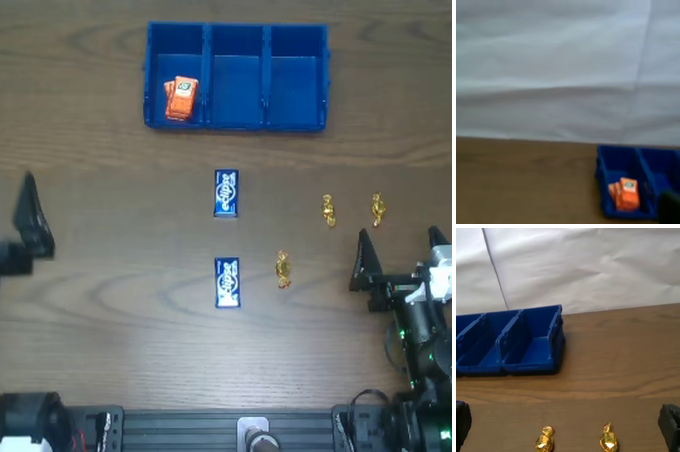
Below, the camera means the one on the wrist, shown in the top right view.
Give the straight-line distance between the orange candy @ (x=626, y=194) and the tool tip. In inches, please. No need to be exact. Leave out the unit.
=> 17
